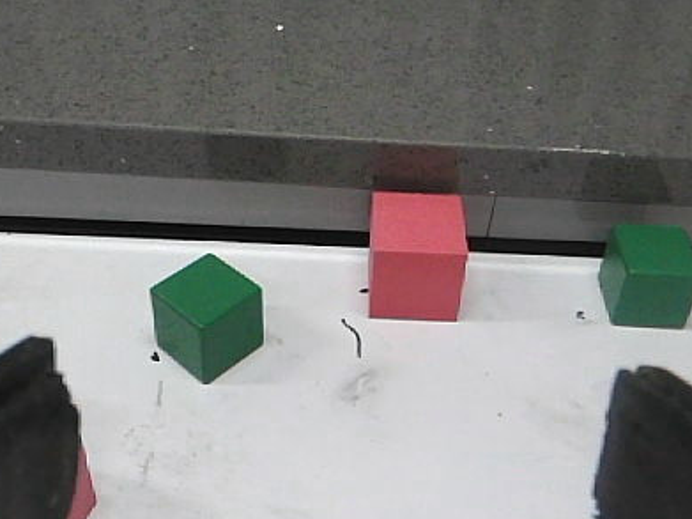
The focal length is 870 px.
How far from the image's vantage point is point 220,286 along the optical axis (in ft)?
1.715

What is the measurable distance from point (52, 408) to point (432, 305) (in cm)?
47.1

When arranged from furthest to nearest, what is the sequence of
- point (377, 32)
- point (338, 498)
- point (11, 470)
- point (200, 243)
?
point (377, 32)
point (200, 243)
point (338, 498)
point (11, 470)

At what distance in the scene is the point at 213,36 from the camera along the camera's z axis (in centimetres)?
66.1

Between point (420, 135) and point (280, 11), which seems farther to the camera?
point (280, 11)

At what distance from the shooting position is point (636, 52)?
671mm

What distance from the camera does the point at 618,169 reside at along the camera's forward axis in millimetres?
572

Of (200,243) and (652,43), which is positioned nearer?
(200,243)

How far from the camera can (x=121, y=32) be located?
0.657m

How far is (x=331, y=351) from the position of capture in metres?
0.552

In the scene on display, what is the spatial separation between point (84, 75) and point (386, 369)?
29.5 cm

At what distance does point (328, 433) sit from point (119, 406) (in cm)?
12.3

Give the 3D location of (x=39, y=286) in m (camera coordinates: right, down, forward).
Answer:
(-0.205, 0.017, 0.587)

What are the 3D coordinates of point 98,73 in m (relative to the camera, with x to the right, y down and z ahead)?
(-0.175, -0.131, 0.611)

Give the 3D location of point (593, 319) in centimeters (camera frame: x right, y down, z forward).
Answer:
(16.6, 4.0, 58.2)

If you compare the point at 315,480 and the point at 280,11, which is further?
the point at 280,11

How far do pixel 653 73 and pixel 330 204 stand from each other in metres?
0.265

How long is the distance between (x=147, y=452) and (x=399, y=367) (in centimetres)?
15.7

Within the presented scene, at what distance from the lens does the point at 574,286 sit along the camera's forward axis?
60.7 cm

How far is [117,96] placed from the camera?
0.591 m

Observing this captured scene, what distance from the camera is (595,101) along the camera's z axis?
2.004ft

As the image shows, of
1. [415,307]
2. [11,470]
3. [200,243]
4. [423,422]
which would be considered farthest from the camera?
[200,243]

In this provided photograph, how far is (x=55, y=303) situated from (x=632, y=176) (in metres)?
0.390
